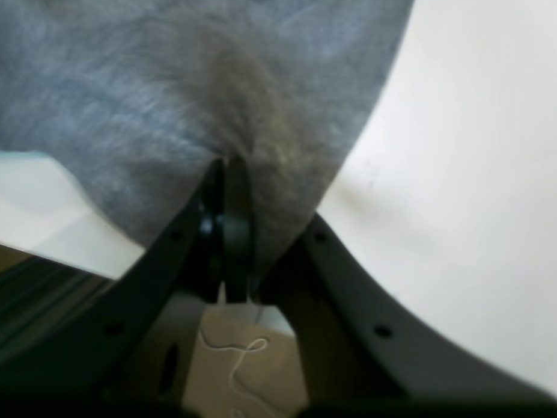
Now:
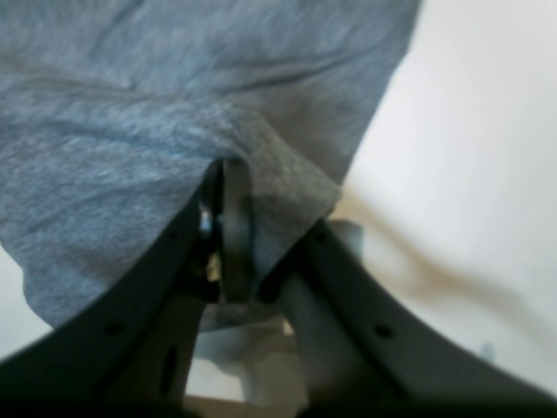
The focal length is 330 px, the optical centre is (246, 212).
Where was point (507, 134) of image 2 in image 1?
[533, 186]
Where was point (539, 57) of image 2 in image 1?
out of view
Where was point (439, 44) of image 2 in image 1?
[513, 109]
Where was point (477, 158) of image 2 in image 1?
[507, 197]
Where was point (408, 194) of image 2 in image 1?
[452, 210]
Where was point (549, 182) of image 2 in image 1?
[547, 226]
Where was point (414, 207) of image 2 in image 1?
[453, 220]
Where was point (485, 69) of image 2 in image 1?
[536, 136]
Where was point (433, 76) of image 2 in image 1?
[501, 131]
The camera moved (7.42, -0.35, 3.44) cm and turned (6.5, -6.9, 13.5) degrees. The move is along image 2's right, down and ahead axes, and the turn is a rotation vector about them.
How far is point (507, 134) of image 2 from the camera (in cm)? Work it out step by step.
Same point in image 1: (533, 186)
Lens distortion: small
Corrected for the turn = (533, 186) rotated by (-6.5, 6.9, -13.5) degrees = (594, 144)
Parallax in x = 594 - 507 = 87 px
Pixels from centre = 594 - 246 = 348 px
Depth = (focal length * move right - pixels from centre * move ahead) / parallax = (330 * 7.42 - 348 * 3.44) / 87 = (2448.6 - 1197.12) / 87 = 1251.48 / 87 = 14.4 cm
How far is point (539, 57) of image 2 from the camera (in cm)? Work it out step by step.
Same point in image 1: out of view, so can't triangulate
Estimated depth ≈ 13.2 cm
